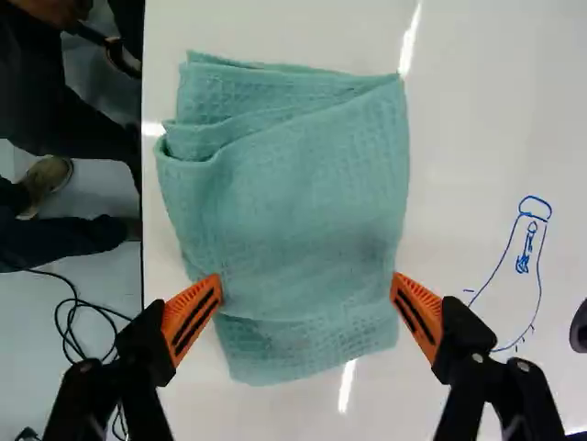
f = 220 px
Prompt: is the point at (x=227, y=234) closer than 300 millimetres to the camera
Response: Yep.

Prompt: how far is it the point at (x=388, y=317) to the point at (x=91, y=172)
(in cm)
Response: ~113.9 centimetres.

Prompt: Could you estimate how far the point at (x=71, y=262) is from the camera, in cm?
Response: ~88.0 centimetres.

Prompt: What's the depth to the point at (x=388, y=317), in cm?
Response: ~19.6 centimetres.

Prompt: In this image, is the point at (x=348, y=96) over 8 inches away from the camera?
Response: Nope.

